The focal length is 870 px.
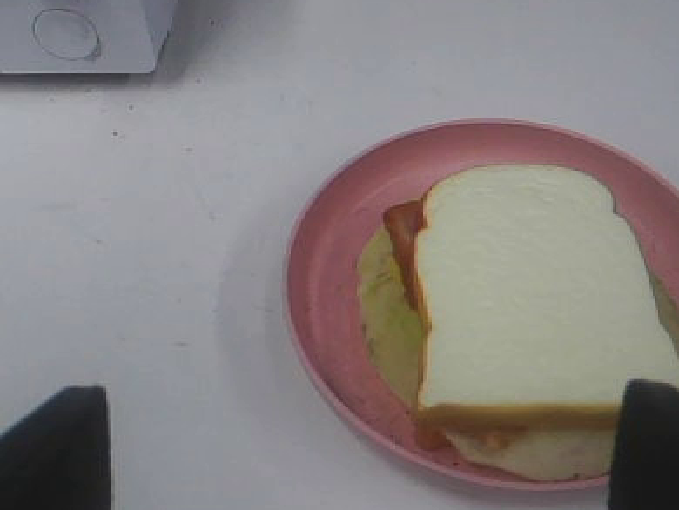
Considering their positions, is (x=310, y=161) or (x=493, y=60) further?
(x=493, y=60)

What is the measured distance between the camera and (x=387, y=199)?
46.3cm

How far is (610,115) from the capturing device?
1.693ft

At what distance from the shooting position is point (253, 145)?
1.653 feet

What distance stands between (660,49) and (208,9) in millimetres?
300

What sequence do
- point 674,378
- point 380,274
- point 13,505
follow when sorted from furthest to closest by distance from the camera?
point 380,274 → point 674,378 → point 13,505

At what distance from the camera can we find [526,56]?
55.2cm

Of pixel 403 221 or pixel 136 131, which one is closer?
pixel 403 221

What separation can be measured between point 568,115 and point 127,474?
12.56 inches

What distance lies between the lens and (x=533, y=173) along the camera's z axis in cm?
41.5

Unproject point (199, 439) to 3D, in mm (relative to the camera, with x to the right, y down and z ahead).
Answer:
(-62, 81, 389)

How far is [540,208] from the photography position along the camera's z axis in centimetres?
40.1

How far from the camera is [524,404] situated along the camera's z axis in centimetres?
34.0

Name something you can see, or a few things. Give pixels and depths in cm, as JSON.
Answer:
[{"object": "white table", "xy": [67, 237], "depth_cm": 46.4}, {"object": "round pink plate", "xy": [326, 213], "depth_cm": 44.2}, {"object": "round button", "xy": [67, 33], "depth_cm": 49.7}, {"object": "whole sandwich", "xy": [530, 298], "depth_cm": 36.9}]

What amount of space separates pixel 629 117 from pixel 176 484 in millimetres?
332

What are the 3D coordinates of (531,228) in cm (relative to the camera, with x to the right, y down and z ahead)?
(8.7, -1.2, 39.3)

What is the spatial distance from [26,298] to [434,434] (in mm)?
217

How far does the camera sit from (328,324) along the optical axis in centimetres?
42.0
